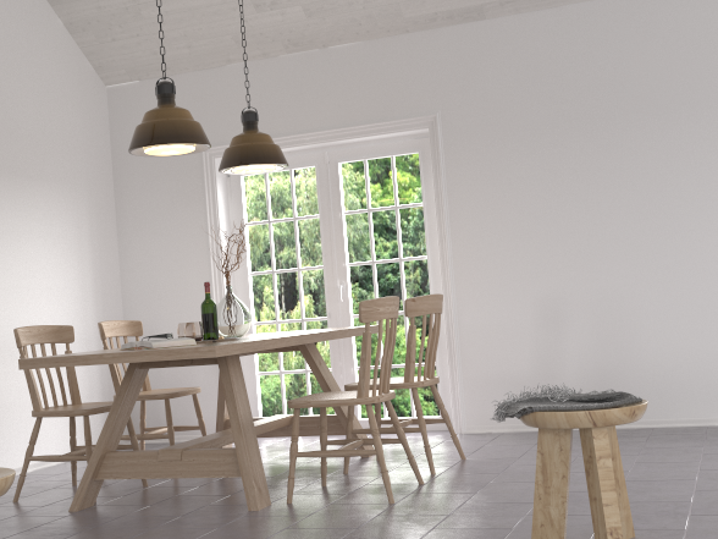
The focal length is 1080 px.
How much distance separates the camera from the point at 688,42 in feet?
21.7

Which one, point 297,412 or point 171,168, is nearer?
point 297,412

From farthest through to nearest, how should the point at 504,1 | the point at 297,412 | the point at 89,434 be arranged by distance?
the point at 504,1, the point at 89,434, the point at 297,412

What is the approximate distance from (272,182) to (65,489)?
2815mm

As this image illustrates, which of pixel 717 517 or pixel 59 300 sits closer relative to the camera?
pixel 717 517

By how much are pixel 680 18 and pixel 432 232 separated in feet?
6.64

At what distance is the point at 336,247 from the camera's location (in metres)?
7.54

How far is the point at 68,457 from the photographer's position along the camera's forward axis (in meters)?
5.40

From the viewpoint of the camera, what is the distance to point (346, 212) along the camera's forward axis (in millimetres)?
7524

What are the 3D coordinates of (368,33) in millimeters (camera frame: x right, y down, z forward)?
(58, -1564, 7215)

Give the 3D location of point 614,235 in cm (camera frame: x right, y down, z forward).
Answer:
(156, -21, 675)

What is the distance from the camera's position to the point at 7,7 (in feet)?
22.6

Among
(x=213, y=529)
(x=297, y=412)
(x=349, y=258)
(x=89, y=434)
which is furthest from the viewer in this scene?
(x=349, y=258)

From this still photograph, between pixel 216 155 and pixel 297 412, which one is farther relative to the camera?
pixel 216 155

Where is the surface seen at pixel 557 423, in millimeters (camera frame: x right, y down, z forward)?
(634, 494, 3511)

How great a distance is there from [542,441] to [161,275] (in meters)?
4.59

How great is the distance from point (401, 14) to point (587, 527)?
405 centimetres

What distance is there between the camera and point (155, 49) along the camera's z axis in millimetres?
7556

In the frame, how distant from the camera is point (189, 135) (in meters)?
5.18

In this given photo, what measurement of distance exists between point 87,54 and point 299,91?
1588 mm

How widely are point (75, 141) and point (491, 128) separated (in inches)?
113

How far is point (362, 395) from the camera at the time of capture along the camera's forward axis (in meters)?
4.84

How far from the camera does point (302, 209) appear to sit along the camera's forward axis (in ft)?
25.1
